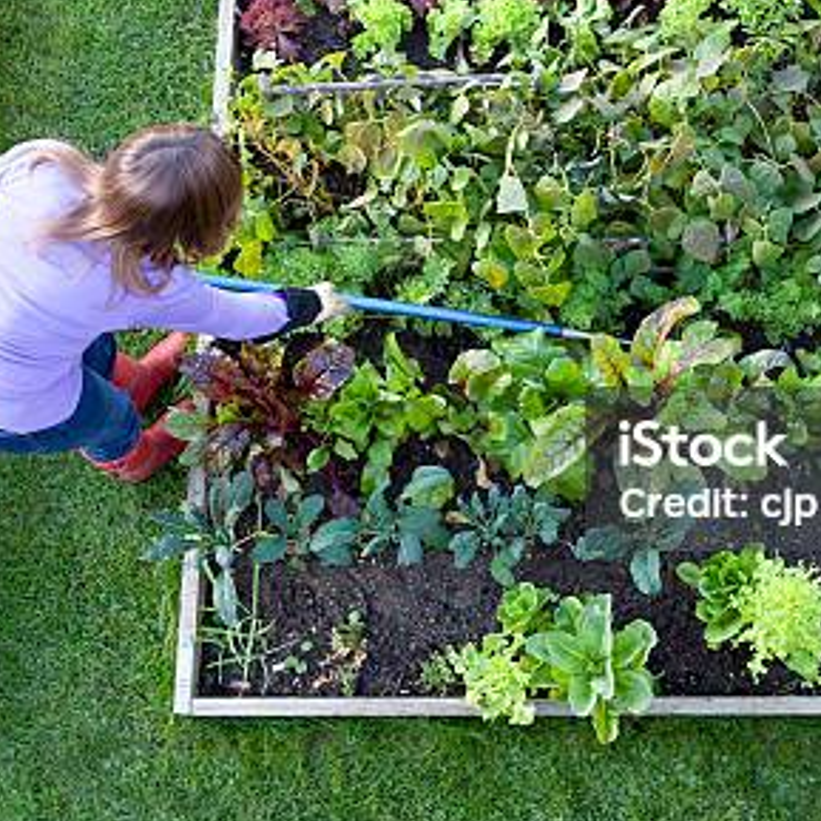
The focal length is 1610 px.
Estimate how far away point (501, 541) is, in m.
3.98
